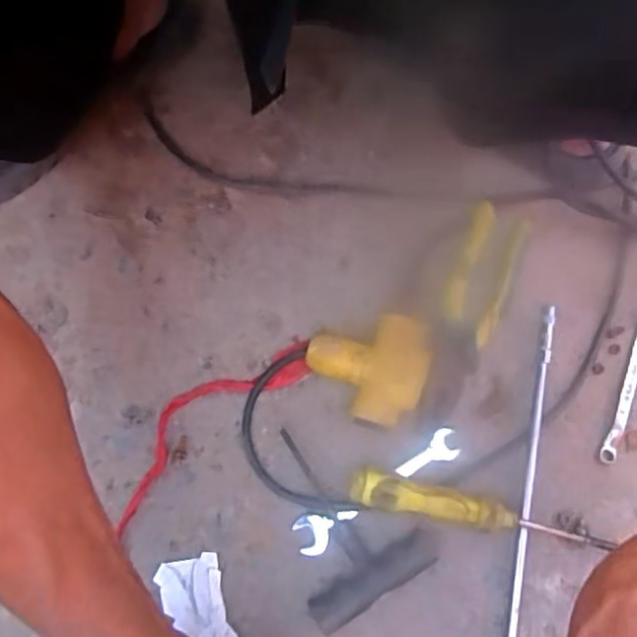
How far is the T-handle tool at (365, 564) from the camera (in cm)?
48.3
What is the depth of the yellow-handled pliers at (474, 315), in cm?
52.2
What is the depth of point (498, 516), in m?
0.465
